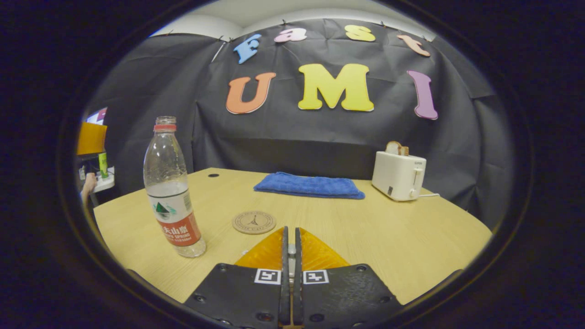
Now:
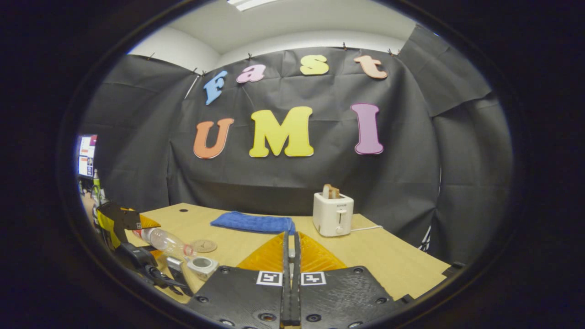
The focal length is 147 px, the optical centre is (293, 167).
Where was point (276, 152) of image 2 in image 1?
[331, 105]
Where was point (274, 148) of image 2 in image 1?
[329, 101]
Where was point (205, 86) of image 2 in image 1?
[236, 48]
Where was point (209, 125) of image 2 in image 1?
[245, 80]
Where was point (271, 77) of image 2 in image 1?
[315, 38]
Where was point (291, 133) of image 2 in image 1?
[348, 87]
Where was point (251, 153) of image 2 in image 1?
[301, 105]
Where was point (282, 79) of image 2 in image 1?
[328, 40]
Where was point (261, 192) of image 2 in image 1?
[314, 150]
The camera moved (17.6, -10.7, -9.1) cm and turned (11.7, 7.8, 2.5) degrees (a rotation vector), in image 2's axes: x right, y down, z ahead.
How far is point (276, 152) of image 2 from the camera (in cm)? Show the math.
Match in image 1: (331, 105)
Lens distortion: too large to triangulate
Estimated depth: about 79.4 cm
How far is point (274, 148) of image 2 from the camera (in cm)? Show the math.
Match in image 1: (329, 101)
Lens distortion: too large to triangulate
Estimated depth: about 79.9 cm
